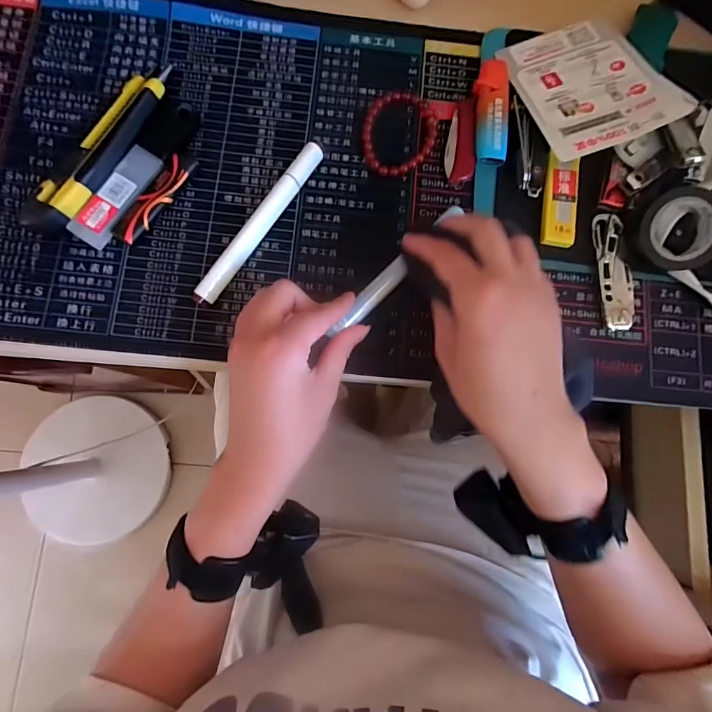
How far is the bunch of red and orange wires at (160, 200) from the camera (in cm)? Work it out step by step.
Edge pixels: (191, 156), (122, 241)
Actual size parallel to the image plane ≈ 8.0 cm
Size in the image = √((191 − 122)² + (241 − 156)²) = 109 px
Focal length ≈ 420 px
Distance from the camera = focal length × actual size / size in the image = 420 × 8.0 / 109 = 30.8 cm
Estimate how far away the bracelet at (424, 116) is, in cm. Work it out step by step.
Edge pixels: (399, 92), (399, 176)
Actual size parallel to the image plane ≈ 6.7 cm
Size in the image = 176 − 92 = 84 px
Distance from the camera = focal length × actual size / size in the image = 420 × 6.7 / 84 = 33.5 cm
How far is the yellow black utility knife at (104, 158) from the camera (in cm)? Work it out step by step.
Edge pixels: (171, 66), (31, 230)
Actual size parallel to the image plane ≈ 15.9 cm
Size in the image = √((171 − 31)² + (230 − 66)²) = 216 px
Distance from the camera = focal length × actual size / size in the image = 420 × 15.9 / 216 = 30.9 cm
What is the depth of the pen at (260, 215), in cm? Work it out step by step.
Edge pixels: (319, 144), (197, 302)
Actual size parallel to the image plane ≈ 14.8 cm
Size in the image = √((319 − 197)² + (302 − 144)²) = 200 px
Distance from the camera = focal length × actual size / size in the image = 420 × 14.8 / 200 = 31.1 cm
